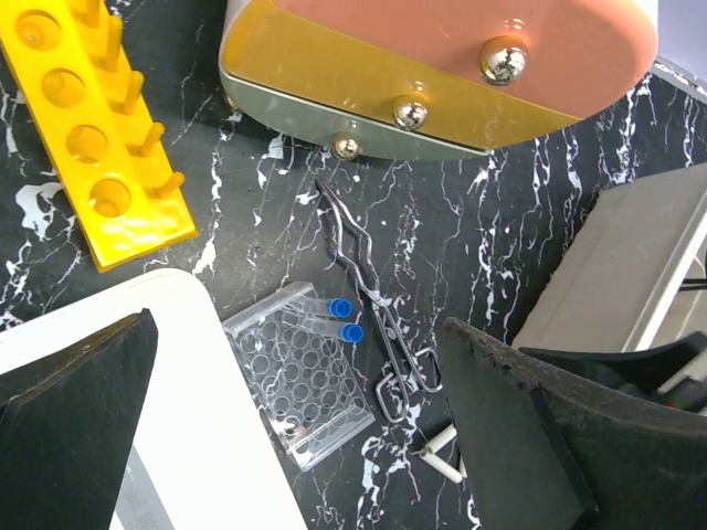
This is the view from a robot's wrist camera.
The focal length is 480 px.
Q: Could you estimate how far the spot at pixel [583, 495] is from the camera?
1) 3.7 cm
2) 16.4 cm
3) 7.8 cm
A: 3
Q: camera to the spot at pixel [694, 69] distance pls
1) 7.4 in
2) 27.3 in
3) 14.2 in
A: 2
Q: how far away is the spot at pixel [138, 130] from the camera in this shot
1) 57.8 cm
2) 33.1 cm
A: 2
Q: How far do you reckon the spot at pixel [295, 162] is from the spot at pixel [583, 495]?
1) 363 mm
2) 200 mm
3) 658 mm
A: 1
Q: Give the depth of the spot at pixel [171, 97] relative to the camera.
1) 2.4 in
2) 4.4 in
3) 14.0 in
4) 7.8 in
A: 3
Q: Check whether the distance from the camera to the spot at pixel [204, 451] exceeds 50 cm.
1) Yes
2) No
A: 2
